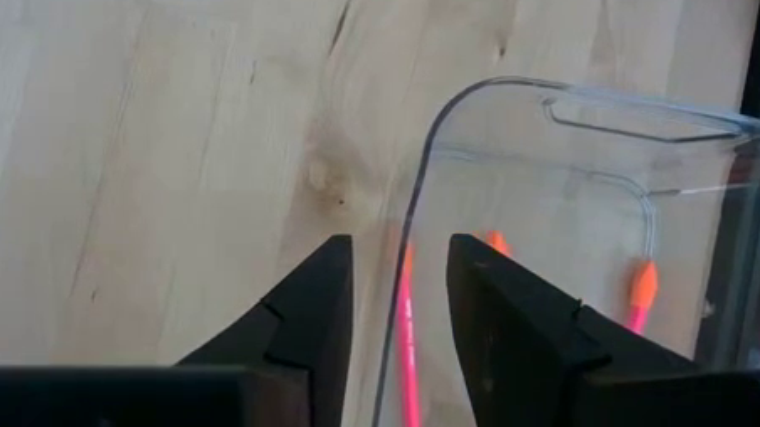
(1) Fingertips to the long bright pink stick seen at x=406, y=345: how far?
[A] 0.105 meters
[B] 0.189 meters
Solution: B
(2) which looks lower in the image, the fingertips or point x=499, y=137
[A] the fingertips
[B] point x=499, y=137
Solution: A
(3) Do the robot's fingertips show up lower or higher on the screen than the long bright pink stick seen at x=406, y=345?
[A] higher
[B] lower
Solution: A
